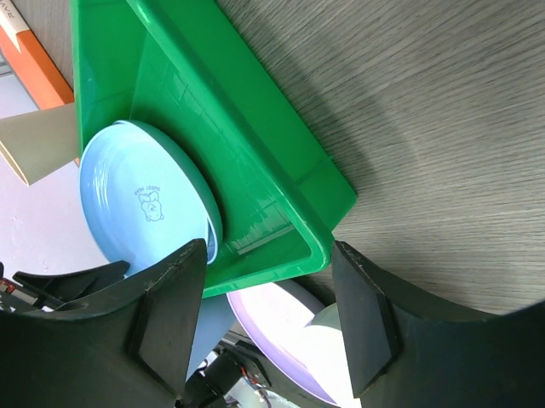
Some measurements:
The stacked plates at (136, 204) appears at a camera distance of 43.4 cm.
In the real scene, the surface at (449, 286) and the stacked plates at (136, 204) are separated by 36.9 cm, point to point.
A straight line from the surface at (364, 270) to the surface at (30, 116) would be 47.1 cm long.
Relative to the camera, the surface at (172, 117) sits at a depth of 34.2 cm.
